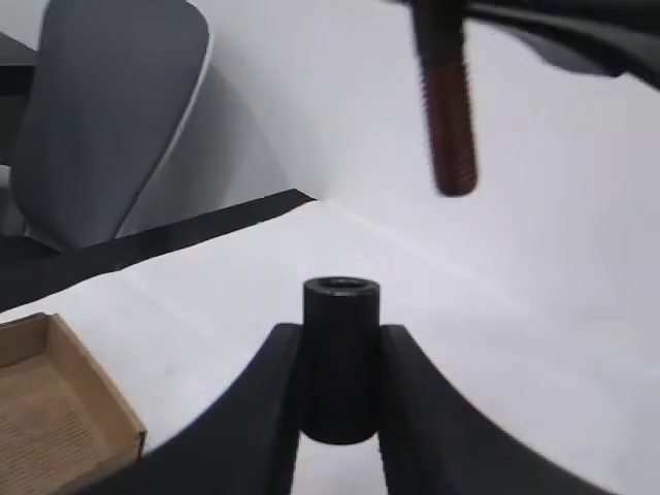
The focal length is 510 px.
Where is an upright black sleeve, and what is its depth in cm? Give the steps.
Location: (341, 309)
Edge pixels: (337, 444), (342, 277)
Apparent span = √((342 - 337)² + (444 - 277)²) = 167 px
Real span ≈ 3.5 cm
Distance = focal length · real span / apparent span = 510 · 3.5 / 167 = 10.7 cm
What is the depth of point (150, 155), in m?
0.769
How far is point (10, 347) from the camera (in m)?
0.414
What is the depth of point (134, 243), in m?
0.626
